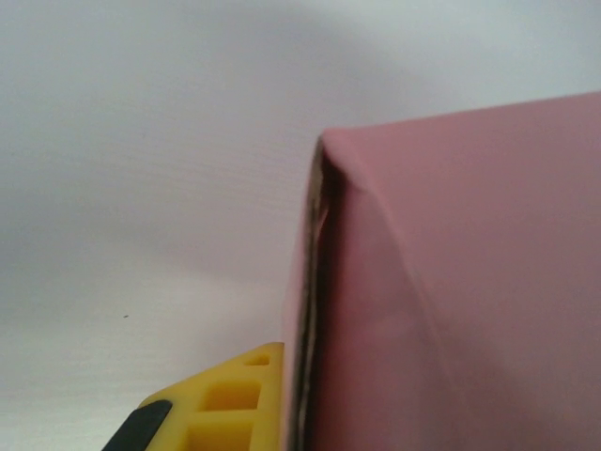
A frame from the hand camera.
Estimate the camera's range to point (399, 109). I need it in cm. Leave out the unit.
25.2
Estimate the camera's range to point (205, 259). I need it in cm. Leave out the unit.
18.2
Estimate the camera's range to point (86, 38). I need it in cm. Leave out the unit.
17.2
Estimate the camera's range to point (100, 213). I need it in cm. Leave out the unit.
16.5
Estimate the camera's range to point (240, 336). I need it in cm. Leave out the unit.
18.5
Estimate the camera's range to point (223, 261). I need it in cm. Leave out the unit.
18.6
